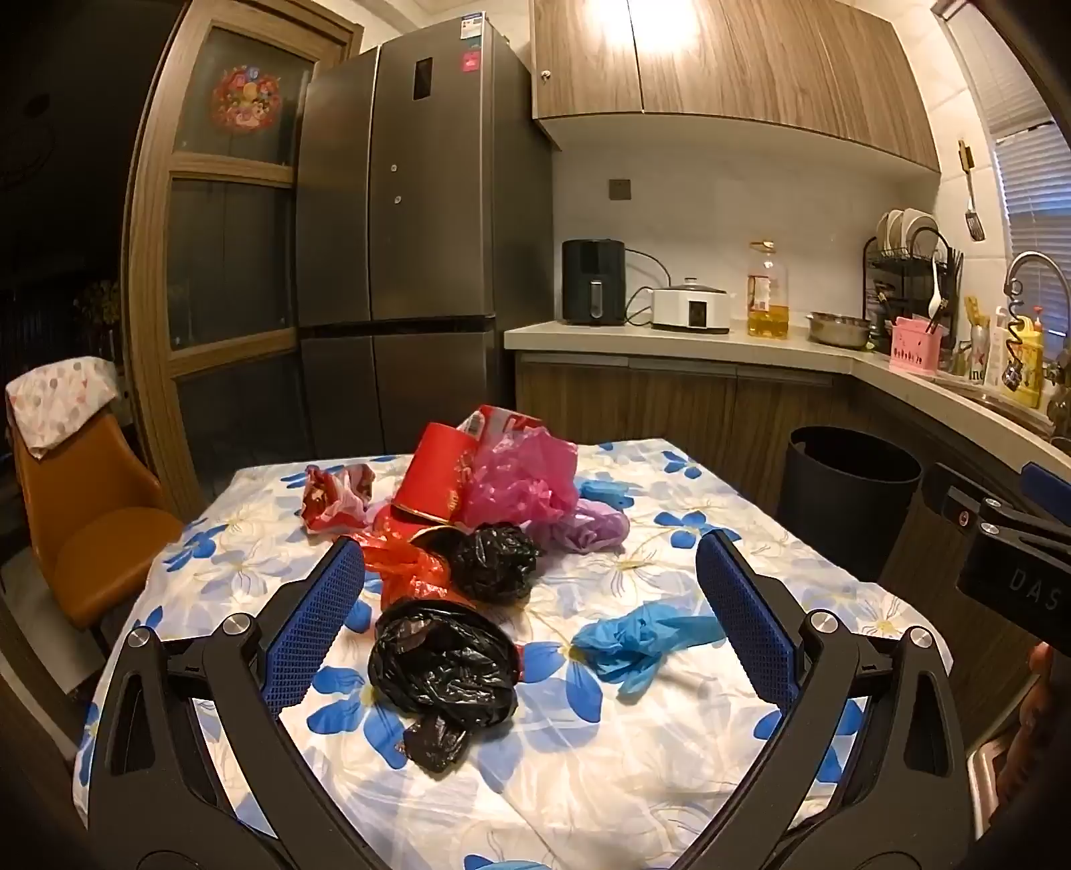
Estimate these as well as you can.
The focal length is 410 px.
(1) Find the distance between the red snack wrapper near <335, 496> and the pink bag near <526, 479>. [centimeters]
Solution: 20.9
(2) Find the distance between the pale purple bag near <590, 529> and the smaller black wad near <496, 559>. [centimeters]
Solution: 13.5
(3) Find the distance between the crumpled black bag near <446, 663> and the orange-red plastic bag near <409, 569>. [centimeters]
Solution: 7.5
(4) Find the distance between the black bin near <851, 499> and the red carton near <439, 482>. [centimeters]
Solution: 46.9
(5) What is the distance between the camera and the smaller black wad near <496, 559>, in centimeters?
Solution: 28.2
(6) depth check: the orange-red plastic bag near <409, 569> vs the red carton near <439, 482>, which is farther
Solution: red carton
